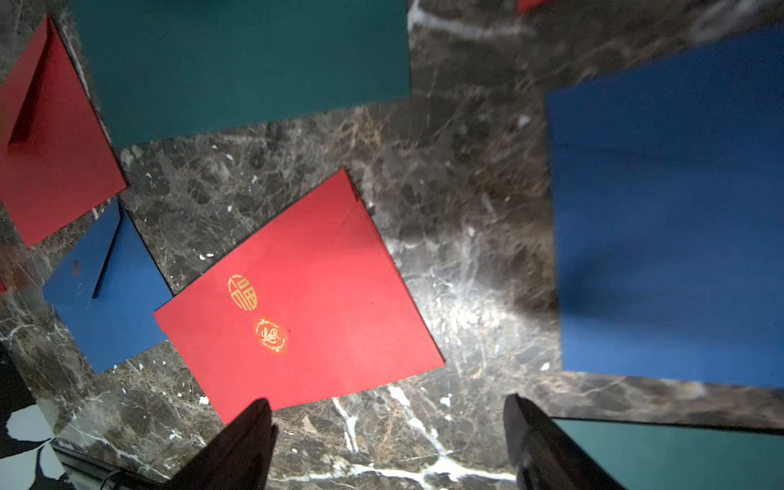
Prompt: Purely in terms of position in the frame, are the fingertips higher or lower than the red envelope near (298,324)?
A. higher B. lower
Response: B. lower

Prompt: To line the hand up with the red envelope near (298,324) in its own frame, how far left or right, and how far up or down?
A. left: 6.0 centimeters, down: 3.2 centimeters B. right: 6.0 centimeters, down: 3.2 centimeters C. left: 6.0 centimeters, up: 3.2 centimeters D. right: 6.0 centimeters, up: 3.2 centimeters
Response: A. left: 6.0 centimeters, down: 3.2 centimeters

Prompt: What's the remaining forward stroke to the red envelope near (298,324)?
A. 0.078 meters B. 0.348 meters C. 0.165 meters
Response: A. 0.078 meters

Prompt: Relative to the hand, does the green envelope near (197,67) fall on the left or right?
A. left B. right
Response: A. left

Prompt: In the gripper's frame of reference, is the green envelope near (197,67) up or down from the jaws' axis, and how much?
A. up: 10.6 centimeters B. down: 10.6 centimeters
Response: A. up: 10.6 centimeters

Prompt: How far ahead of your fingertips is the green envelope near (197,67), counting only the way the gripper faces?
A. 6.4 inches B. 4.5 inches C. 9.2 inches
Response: B. 4.5 inches

